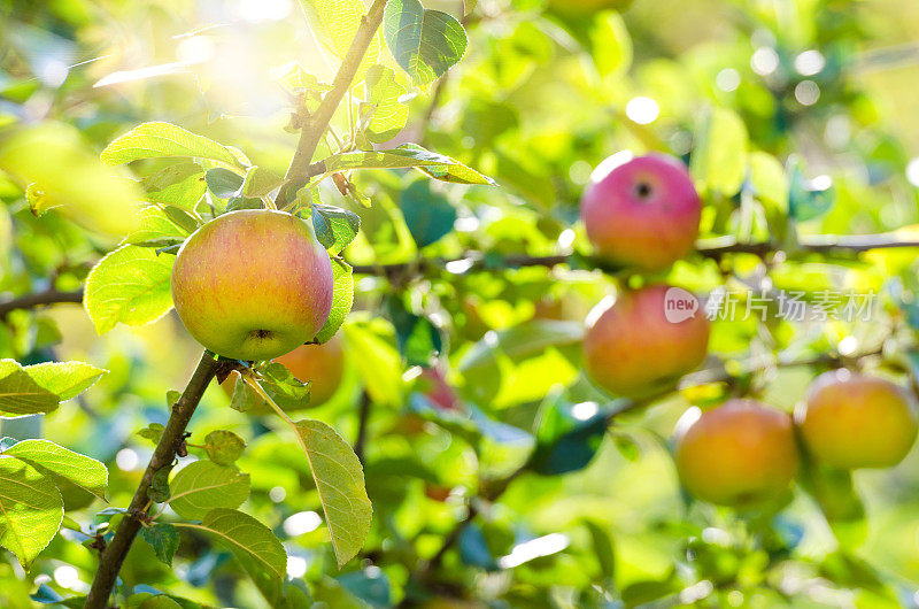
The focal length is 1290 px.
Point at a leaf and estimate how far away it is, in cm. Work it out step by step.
Position in the image: (408, 161)
Edges: (329, 156), (494, 182)
Span in pixels = sqrt((494 - 329)^2 + (182 - 156)^2) = 167 px
Physical span ≈ 7.4 cm
Depth = focal length * physical span / span in pixels = 1290 * 7.4 / 167 = 57.2 cm
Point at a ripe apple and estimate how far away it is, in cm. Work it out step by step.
Position in the image: (253, 284)
Edges: (172, 291), (331, 278)
Span in pixels = sqrt((331 - 172)^2 + (291 - 278)^2) = 160 px
Physical span ≈ 7.1 cm
Depth = focal length * physical span / span in pixels = 1290 * 7.1 / 160 = 57.2 cm
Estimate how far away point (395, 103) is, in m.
0.601
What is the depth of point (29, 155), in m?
0.453
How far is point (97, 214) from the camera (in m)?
0.456
